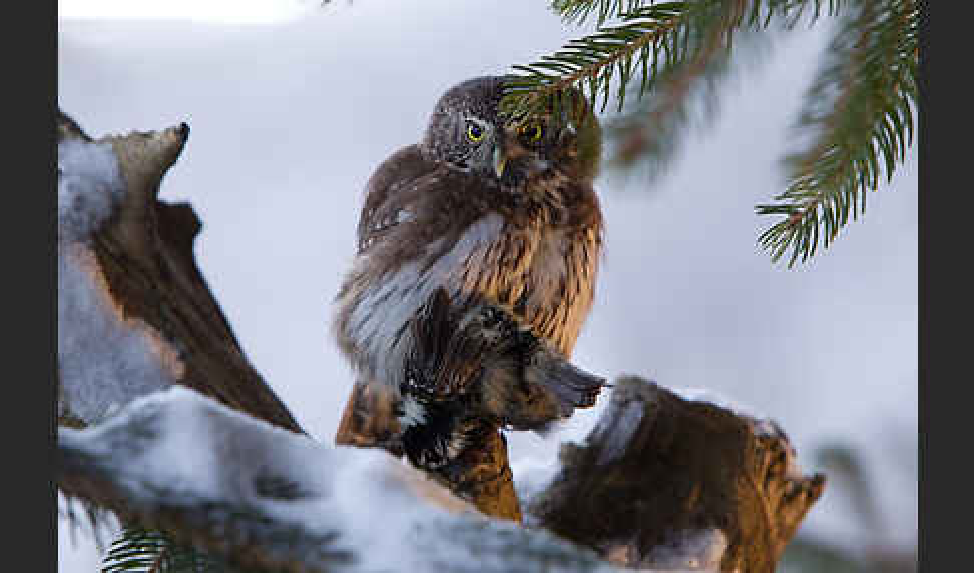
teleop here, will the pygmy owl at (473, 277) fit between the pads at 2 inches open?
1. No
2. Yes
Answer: 1
